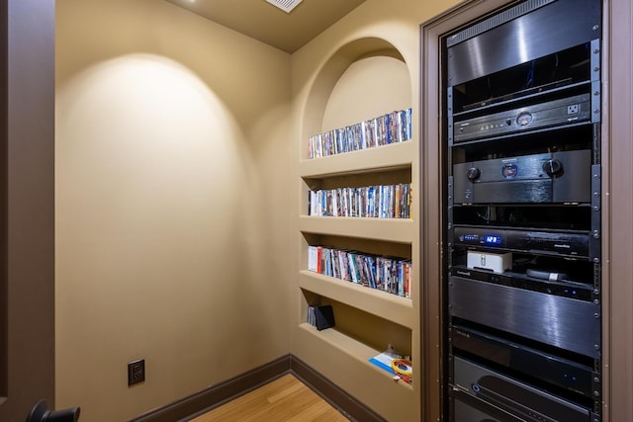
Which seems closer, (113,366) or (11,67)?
(11,67)

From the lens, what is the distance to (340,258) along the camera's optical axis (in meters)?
2.01

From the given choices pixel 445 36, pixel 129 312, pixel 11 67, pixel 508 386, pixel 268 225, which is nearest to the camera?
pixel 11 67

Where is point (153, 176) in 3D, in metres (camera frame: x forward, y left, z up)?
(1.71, 0.96, 0.20)

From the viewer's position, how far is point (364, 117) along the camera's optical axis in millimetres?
2031

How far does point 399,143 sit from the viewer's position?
158cm

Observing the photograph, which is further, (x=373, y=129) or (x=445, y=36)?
(x=373, y=129)

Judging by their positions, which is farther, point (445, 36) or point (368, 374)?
point (368, 374)

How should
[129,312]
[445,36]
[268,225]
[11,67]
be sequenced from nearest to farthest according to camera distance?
[11,67], [445,36], [129,312], [268,225]

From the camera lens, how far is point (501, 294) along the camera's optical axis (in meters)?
1.18

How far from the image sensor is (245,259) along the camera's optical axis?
6.93 feet

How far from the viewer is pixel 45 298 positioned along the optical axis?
563 mm

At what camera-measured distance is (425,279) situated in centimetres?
144

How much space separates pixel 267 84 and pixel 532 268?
2026 millimetres

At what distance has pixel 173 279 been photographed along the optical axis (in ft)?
5.89

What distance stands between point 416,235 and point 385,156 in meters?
0.49

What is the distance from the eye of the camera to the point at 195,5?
1.79 metres

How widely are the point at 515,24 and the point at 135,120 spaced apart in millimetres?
1897

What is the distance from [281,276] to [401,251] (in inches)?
38.4

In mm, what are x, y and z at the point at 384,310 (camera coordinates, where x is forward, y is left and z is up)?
(1656, -388, -572)

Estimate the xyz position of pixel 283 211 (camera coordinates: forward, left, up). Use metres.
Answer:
(2.33, 0.27, -0.01)

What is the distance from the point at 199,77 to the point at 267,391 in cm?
221

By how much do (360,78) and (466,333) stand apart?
1713 mm
